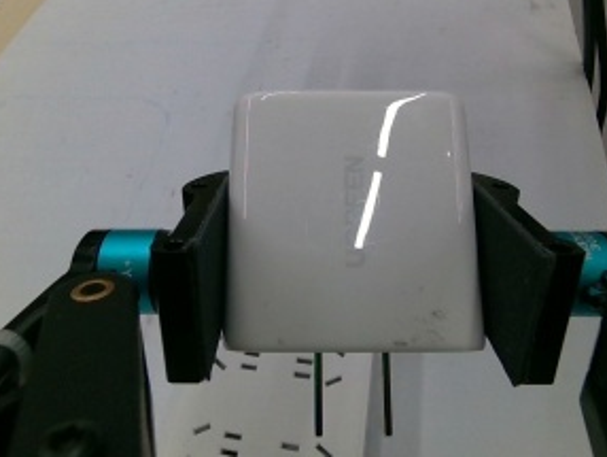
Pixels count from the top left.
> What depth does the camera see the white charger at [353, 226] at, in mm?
roughly 75 millimeters
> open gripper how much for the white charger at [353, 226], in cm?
roughly 4 centimeters
